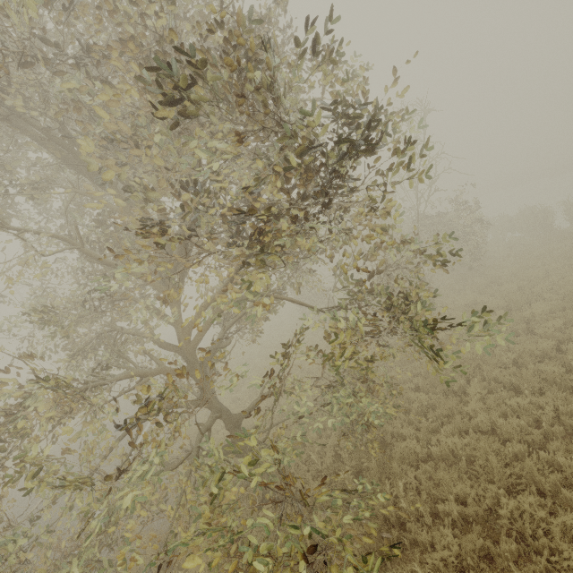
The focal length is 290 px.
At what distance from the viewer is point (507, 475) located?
5.87 metres

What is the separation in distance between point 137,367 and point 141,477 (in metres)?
2.64

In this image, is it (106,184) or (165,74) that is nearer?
(165,74)

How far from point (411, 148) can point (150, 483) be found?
7.74 meters

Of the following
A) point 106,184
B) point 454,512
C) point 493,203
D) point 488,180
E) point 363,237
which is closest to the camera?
point 363,237

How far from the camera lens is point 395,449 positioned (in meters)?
7.60

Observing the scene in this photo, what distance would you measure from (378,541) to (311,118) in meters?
8.42

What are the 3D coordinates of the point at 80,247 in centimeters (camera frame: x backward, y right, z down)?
(-595, -429, -81)

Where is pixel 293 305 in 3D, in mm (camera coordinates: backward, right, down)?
(-27312, 640, 1835)

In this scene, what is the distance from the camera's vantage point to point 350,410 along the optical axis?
6113 millimetres

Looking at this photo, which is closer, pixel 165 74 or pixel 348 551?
pixel 165 74

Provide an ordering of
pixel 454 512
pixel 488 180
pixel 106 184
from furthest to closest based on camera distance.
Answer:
1. pixel 488 180
2. pixel 454 512
3. pixel 106 184

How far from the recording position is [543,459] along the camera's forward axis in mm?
6137

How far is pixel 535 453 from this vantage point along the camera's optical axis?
21.2 ft

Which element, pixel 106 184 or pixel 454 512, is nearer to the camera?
pixel 106 184

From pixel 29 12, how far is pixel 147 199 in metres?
2.22

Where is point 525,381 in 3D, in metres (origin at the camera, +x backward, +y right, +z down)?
(-8.12, 6.76, 2.70)

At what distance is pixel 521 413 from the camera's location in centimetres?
744

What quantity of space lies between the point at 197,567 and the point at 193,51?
943cm

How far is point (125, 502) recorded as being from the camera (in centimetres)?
351

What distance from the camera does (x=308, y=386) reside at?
19.0ft

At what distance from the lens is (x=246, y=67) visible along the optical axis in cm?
316
